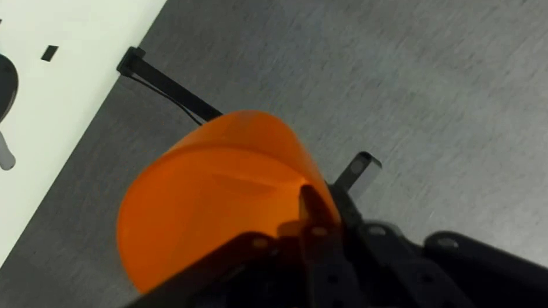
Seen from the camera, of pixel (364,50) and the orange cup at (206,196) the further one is pixel (364,50).
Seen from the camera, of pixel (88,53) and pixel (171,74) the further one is pixel (171,74).
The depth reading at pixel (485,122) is 43.3 inches.
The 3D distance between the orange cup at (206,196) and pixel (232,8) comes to 41.3 inches.
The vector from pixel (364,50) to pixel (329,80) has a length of 4.5 inches.
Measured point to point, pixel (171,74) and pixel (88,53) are 24.8 inches apart.
